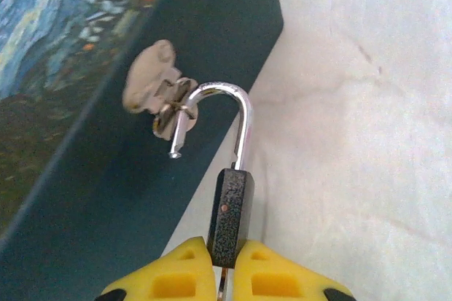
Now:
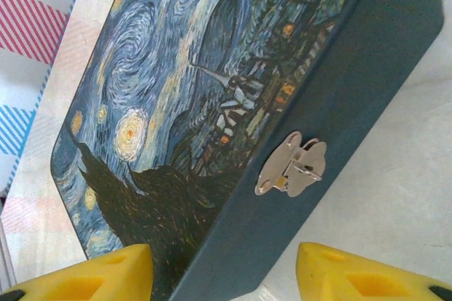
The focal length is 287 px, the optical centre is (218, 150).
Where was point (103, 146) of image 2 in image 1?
out of view
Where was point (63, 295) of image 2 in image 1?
on the gripper
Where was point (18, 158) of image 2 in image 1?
out of view
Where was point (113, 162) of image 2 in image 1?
out of view
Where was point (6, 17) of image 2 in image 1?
out of view
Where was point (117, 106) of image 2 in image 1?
out of view
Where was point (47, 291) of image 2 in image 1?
on the gripper
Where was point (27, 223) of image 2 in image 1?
out of view
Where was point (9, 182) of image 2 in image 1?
out of view
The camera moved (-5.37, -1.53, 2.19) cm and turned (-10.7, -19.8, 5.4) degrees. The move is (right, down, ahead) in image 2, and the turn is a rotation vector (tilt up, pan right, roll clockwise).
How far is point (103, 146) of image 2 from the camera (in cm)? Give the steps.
Same point in image 1: out of view, so can't triangulate
Depth by eye ≈ 13.5 cm
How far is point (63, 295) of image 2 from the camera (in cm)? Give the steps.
Same point in image 1: it moves with the camera, so can't triangulate
Depth by eye ≈ 6.9 cm
